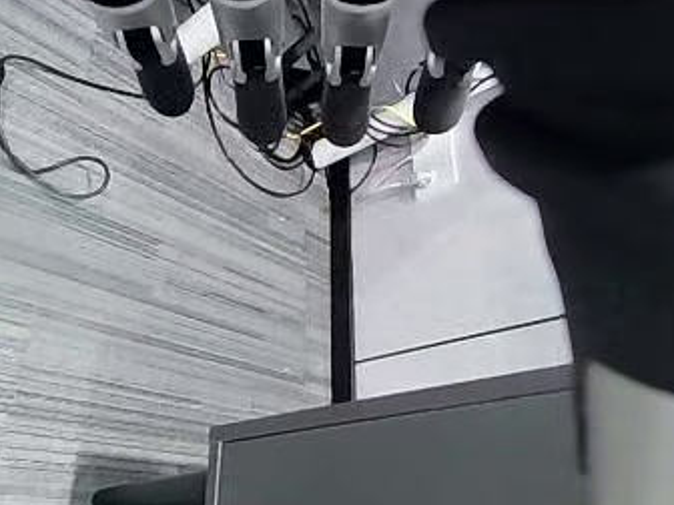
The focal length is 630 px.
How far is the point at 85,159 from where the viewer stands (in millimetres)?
743

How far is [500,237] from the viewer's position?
91.6cm

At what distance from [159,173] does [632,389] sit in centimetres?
80.3

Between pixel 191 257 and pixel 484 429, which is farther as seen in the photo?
pixel 191 257

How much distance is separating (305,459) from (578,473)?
0.194m

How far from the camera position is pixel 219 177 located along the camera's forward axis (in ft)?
2.989

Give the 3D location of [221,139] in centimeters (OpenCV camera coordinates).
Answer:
(-17.7, -17.2, 93.5)

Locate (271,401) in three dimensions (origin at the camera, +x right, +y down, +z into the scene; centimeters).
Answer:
(-9.3, 21.0, 88.1)

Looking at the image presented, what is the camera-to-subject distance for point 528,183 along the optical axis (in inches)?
2.97

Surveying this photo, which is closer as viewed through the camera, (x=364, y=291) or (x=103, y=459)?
(x=103, y=459)

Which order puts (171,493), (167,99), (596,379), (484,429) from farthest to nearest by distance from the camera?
(171,493), (484,429), (167,99), (596,379)

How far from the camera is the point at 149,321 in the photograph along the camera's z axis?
0.757 metres

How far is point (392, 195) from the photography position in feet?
3.411

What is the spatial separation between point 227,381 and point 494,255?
1.371ft

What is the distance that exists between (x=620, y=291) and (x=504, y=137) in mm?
23

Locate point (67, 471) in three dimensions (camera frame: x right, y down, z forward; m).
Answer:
(-0.271, 0.220, 0.625)

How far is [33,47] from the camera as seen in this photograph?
727 mm

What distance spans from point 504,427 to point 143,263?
0.521 metres

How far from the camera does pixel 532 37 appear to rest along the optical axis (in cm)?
6.2

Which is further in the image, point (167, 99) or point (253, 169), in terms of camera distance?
point (253, 169)

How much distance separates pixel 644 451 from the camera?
0.094m

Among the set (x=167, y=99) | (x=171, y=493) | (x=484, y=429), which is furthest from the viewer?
(x=171, y=493)
